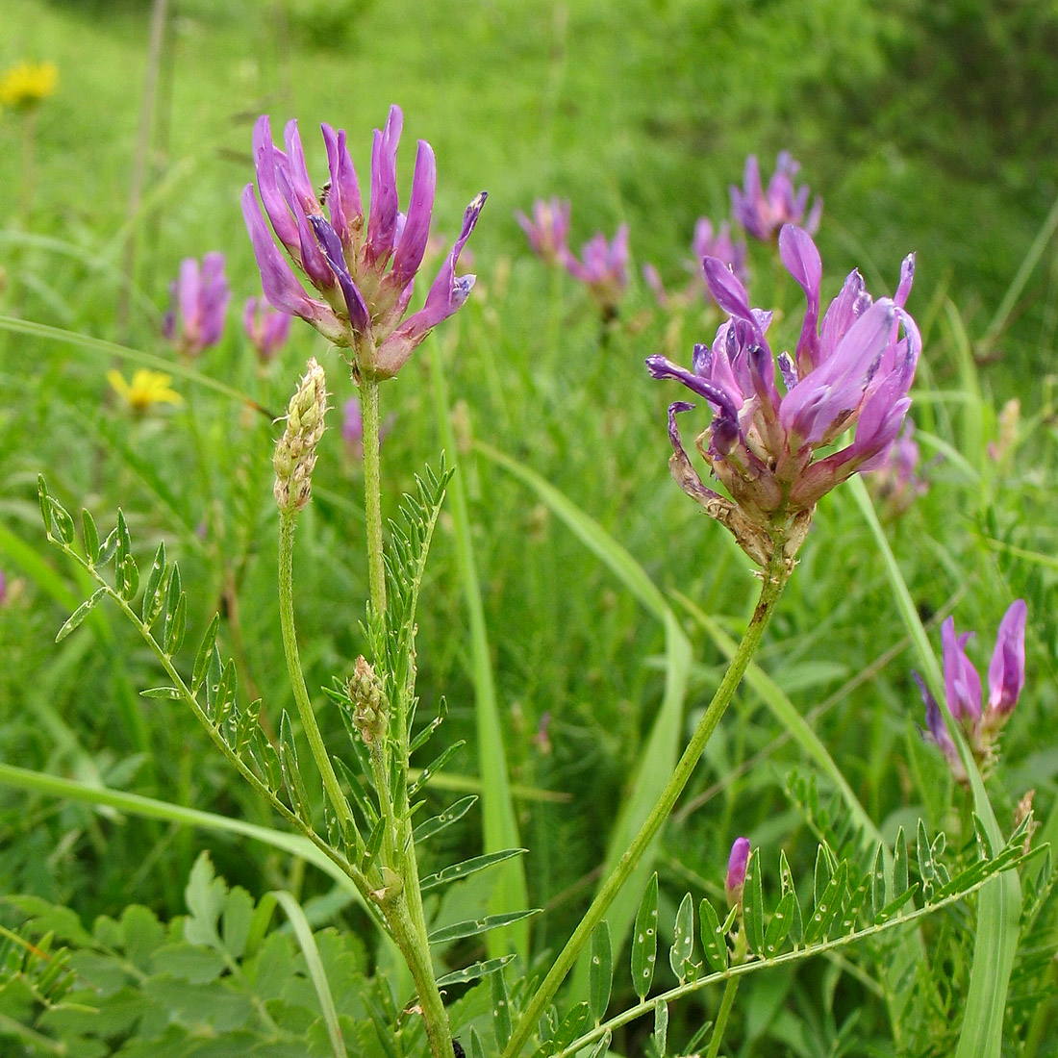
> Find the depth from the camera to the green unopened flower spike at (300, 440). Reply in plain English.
The green unopened flower spike at (300, 440) is at a depth of 198 mm.
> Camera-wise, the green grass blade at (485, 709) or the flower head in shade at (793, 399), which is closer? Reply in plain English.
In the depth comparison of the green grass blade at (485, 709) and the flower head in shade at (793, 399), the closer one is the flower head in shade.
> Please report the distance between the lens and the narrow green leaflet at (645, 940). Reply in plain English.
From where the picture was taken, the narrow green leaflet at (645, 940) is about 208 mm away.
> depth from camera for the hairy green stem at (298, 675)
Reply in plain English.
The range from the camera to the hairy green stem at (298, 675) is 199 mm.
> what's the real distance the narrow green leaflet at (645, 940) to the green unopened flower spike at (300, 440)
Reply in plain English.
The distance from the narrow green leaflet at (645, 940) to the green unopened flower spike at (300, 440) is 77 mm.
